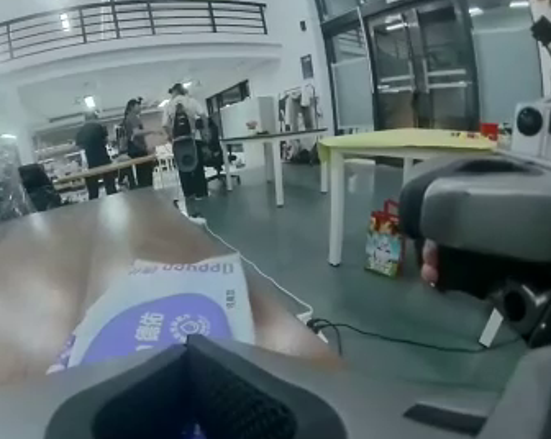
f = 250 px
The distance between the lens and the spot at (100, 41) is 2.73m.
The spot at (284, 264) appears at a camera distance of 1.61m.
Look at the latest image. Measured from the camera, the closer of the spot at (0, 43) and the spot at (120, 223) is the spot at (120, 223).
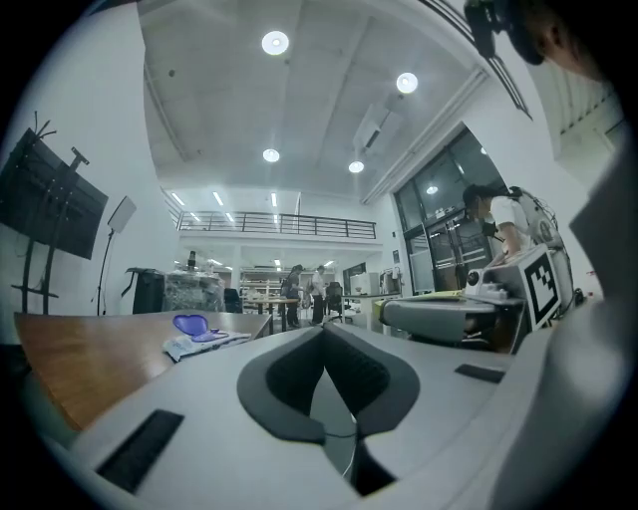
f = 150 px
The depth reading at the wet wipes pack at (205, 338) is 0.28m.
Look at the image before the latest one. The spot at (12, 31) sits 1.90m from the camera.
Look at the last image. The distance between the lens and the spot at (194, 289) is 1.17m.
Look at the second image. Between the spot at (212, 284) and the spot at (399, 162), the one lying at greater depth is the spot at (399, 162).
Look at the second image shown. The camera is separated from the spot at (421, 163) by 3.73m.
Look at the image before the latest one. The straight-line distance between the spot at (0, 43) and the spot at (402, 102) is 6.72m.
